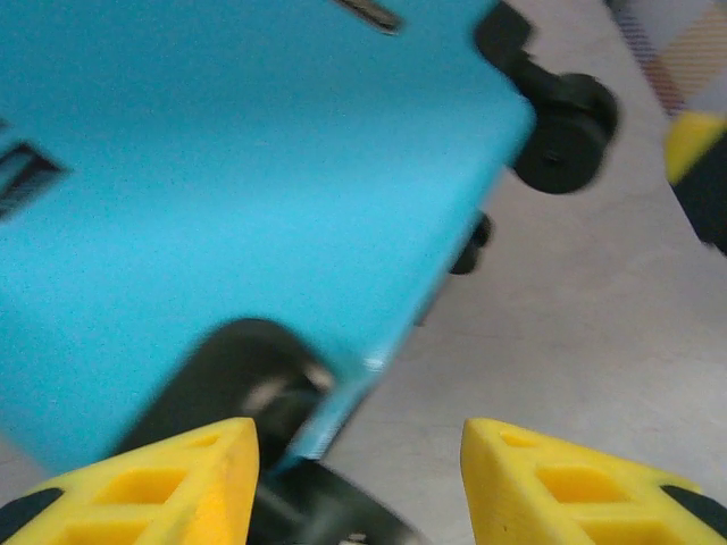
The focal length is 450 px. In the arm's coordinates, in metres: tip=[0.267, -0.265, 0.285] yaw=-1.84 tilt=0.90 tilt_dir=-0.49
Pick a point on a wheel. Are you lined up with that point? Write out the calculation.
Wheel: pixel (562, 131)
Where the gripper would land, going straight down: (306, 454)
Error right in the picture ≈ 0.135 m
Error up in the picture ≈ 0.165 m
Picture right, in the arm's axes = (cos(yaw), sin(yaw)) = (cos(-1.84), sin(-1.84)) = (-0.266, -0.964)
Picture up, in the arm's axes = (-sin(yaw), cos(yaw)) = (0.964, -0.266)
Move = error right × picture right + error up × picture up = 0.135 × (-0.266, -0.964) + 0.165 × (0.964, -0.266) = (0.123, -0.174) m
Goal = tip + move = (0.267, -0.265) + (0.123, -0.174) = (0.390, -0.439) m
Distance to move = √(0.123² + (-0.174)²) = 0.213 m
Lined up (within 0.02 m)? 0.213 ≥ 0.02, so no
